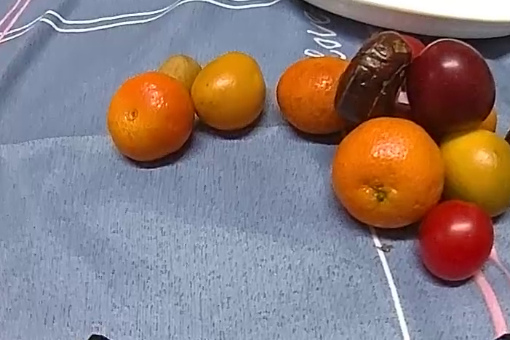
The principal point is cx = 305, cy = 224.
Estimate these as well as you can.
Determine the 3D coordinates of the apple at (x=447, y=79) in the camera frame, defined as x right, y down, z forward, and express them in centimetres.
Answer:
(5.8, -5.5, 16.7)
